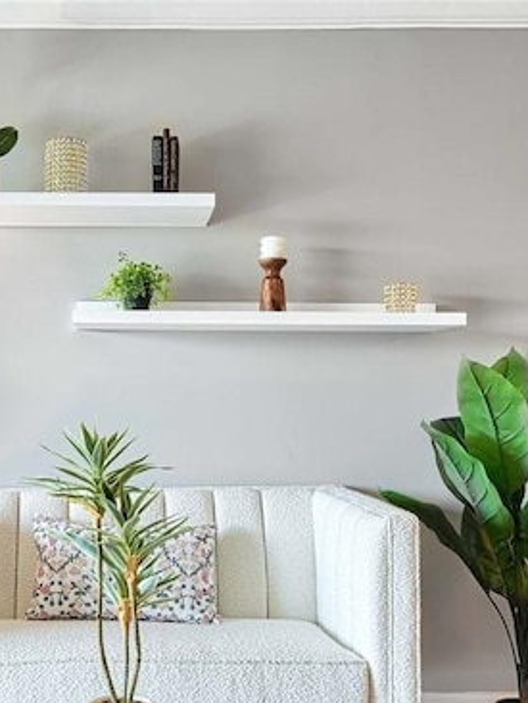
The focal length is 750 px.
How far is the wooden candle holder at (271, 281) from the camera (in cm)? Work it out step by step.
Edges: (272, 257), (272, 311)
Physical size ≈ 17.8 cm
Apparent size = 311 - 257 = 54 px
Depth = focal length * physical size / apparent size = 750 * 17.8 / 54 = 247.2 cm
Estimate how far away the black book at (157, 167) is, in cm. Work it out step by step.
Edges: (157, 135), (158, 192)
Physical size ≈ 19.2 cm
Apparent size = sqrt((158 - 157)^2 + (192 - 135)^2) = 57 px
Depth = focal length * physical size / apparent size = 750 * 19.2 / 57 = 252.6 cm
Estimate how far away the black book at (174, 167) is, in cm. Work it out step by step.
Edges: (174, 135), (174, 192)
Physical size ≈ 19.2 cm
Apparent size = 192 - 135 = 57 px
Depth = focal length * physical size / apparent size = 750 * 19.2 / 57 = 252.6 cm
